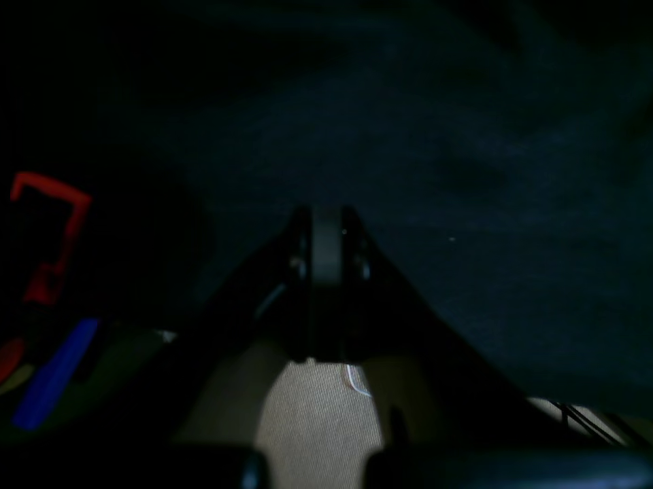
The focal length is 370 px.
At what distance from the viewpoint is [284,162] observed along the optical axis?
0.16 meters

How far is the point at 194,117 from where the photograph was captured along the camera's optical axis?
0.16 meters

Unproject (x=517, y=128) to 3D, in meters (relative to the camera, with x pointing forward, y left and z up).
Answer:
(0.155, -0.080, 0.048)

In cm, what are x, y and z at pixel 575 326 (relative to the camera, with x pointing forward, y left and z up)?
(17.0, -11.4, -3.8)

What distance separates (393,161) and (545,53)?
7.3cm

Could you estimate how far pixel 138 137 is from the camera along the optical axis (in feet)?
0.54

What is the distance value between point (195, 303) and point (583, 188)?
181 mm

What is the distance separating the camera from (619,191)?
0.16 meters

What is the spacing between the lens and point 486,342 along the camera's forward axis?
17.3 cm

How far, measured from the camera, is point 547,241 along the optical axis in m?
0.16

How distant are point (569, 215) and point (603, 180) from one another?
0.064ft

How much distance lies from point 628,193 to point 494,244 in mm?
59

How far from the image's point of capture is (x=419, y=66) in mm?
152

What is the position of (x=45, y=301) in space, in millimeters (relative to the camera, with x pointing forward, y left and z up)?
(166, 128, -26)

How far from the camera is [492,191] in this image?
0.16 m

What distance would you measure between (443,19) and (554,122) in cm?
6.3

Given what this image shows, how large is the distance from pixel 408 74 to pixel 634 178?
0.346 ft

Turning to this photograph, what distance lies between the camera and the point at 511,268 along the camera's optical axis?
0.17 metres
